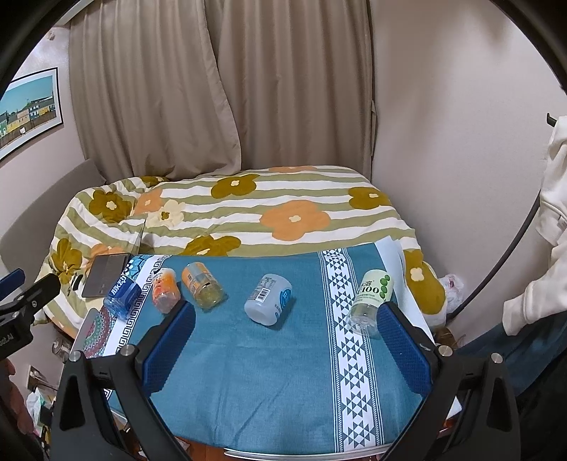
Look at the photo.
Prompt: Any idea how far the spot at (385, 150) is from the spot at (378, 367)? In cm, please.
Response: about 129.6 centimetres

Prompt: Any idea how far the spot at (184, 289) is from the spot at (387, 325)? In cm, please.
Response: about 43.3 centimetres

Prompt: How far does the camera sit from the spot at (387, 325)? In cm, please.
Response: about 9.7 centimetres

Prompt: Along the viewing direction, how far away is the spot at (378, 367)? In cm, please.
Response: about 27.6 centimetres

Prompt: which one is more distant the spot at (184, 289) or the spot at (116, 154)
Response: the spot at (116, 154)

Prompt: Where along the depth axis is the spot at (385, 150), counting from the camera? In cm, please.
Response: about 119.1 centimetres

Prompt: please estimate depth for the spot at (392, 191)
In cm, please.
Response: about 117.9 centimetres

